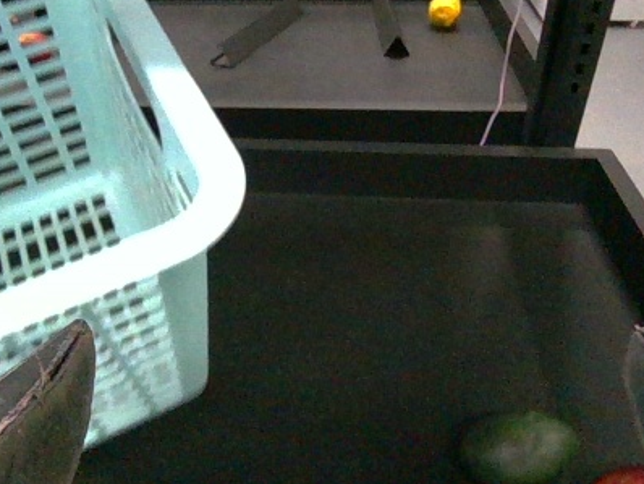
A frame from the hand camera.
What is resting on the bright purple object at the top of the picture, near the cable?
The bright object at the top of the picture is yellow, not purple, and nothing is seen resting on it.

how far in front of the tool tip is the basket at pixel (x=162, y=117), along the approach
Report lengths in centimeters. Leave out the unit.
18.1

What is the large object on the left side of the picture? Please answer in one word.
Basket

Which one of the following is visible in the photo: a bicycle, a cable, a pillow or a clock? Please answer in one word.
Cable

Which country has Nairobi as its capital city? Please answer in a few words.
Kenya, in East Africa

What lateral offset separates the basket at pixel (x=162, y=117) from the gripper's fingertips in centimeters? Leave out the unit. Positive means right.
-7.0

